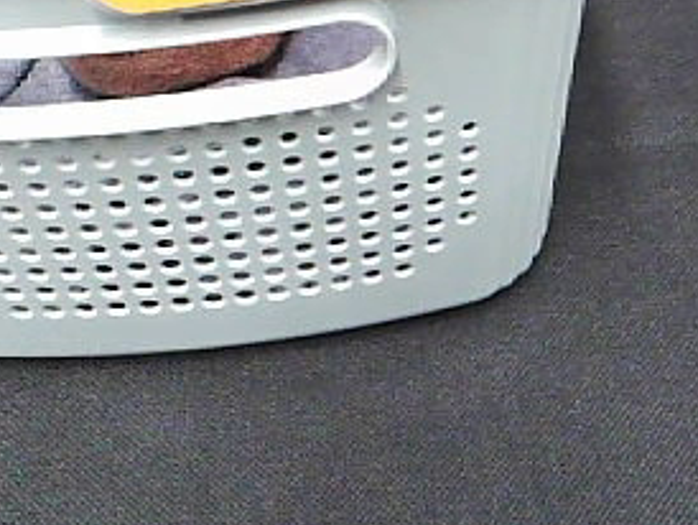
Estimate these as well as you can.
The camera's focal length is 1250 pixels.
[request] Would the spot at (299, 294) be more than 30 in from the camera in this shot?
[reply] no
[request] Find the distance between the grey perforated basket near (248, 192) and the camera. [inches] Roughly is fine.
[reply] 14
